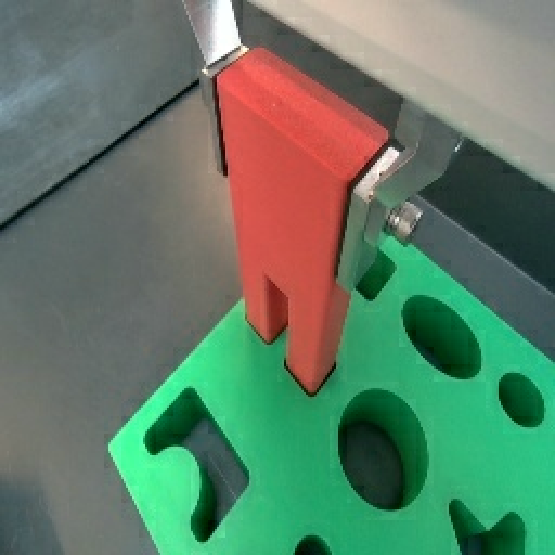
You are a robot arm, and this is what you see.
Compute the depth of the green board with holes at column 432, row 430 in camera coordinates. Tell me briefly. The green board with holes at column 432, row 430 sits about 201 millimetres away.
